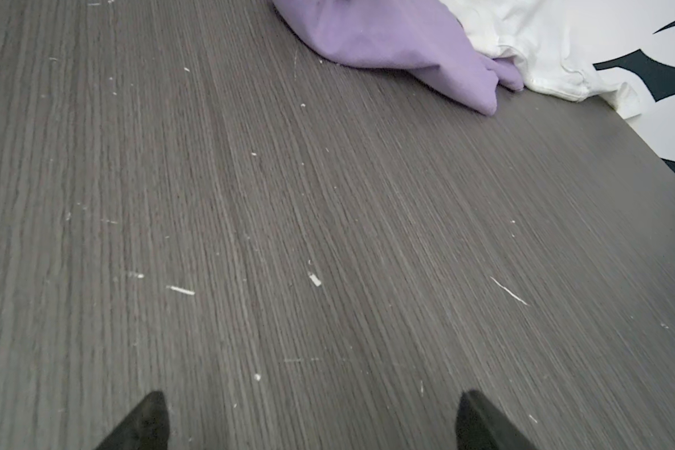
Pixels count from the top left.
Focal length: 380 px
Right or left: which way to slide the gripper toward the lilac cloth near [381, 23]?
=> right
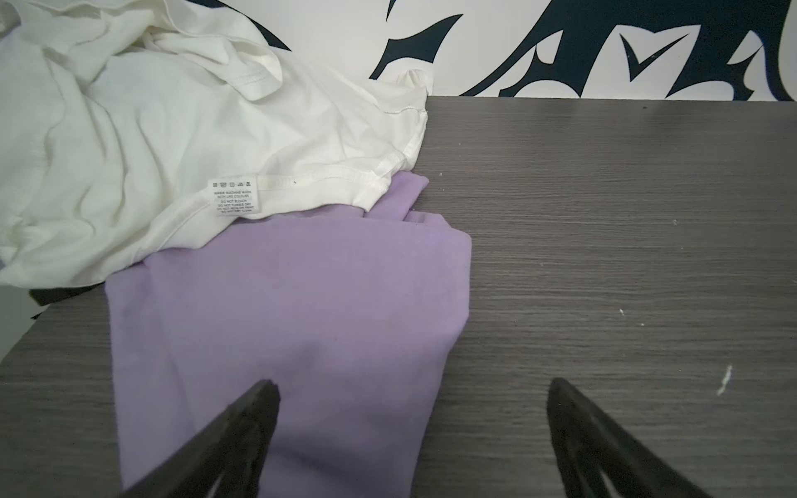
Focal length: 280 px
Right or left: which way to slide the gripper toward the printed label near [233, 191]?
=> left
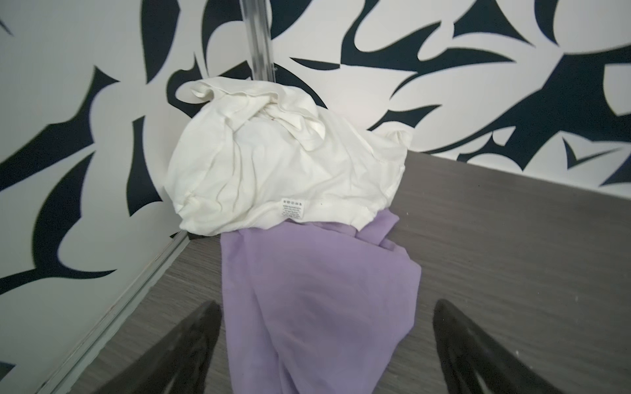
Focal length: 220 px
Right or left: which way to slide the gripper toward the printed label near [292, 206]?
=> left
